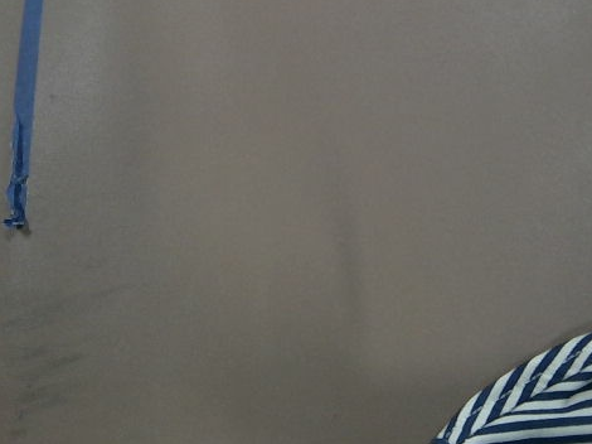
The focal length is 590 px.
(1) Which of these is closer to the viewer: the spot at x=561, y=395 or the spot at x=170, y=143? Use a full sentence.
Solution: In the comparison between the spot at x=561, y=395 and the spot at x=170, y=143, the closer to the camera is the spot at x=561, y=395.
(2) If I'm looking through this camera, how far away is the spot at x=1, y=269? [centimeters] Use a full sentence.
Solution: The distance between the lens and the spot at x=1, y=269 is 25.7cm.
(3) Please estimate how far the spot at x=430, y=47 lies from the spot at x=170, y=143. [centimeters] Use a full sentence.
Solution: The real-world distance between the spot at x=430, y=47 and the spot at x=170, y=143 is approximately 12.1cm.
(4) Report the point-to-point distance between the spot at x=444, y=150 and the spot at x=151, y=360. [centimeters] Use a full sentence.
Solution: The distance of the spot at x=444, y=150 from the spot at x=151, y=360 is about 14.6cm.
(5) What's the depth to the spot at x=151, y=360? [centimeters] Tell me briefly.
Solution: The spot at x=151, y=360 sits 23.6cm from the camera.
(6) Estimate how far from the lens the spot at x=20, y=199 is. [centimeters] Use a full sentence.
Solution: Seen from the camera, the spot at x=20, y=199 lies at a depth of 26.5cm.
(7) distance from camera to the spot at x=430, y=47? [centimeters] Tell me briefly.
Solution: The spot at x=430, y=47 lies at roughly 25.6cm from the camera.
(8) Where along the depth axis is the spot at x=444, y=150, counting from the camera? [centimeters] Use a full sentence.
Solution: The photo places the spot at x=444, y=150 at a depth of 24.2cm.
